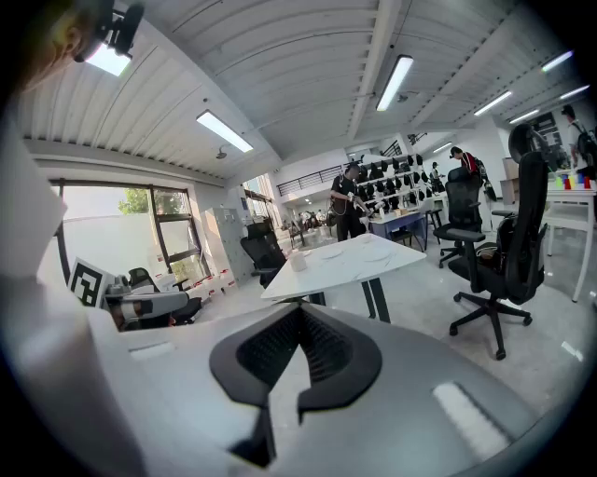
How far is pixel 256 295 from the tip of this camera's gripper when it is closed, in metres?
2.51

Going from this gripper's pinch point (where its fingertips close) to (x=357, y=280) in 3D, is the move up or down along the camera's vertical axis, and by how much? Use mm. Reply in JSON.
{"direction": "down", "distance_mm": 116}

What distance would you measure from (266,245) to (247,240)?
253 mm

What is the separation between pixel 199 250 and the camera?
9.520 feet

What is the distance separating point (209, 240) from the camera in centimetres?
284.3

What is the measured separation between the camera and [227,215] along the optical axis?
10.280 ft

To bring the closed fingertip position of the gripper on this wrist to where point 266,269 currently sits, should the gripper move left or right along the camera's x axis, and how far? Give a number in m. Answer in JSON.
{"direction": "left", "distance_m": 0.333}

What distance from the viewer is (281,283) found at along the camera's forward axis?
25.71 inches

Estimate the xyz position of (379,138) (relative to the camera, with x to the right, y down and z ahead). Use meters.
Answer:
(2.168, -2.693, 3.197)

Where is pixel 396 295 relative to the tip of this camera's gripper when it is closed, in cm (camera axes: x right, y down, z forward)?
(102.2, 60.1, 116.0)

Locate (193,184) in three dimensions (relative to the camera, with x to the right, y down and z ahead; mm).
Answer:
(-2533, -1167, 2739)

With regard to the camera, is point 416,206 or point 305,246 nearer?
point 416,206

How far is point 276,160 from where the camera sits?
355.8 centimetres

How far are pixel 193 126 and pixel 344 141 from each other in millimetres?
3408

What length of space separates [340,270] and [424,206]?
8.129 ft

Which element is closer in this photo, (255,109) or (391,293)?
(391,293)

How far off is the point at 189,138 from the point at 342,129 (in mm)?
3318

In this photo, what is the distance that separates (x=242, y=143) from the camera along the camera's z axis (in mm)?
2010

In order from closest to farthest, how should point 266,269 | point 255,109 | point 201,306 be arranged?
1. point 266,269
2. point 255,109
3. point 201,306

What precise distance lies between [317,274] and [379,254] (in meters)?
0.31

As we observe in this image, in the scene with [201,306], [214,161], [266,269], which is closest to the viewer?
[266,269]

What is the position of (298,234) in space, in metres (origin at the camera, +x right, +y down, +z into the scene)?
(-0.077, -0.008, 4.251)

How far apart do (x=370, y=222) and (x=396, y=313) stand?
1770 mm

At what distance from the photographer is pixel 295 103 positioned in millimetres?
1834

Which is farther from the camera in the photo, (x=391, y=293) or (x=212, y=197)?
(x=212, y=197)

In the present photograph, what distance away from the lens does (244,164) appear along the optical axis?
3.40 metres

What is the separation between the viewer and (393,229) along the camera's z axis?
1836mm
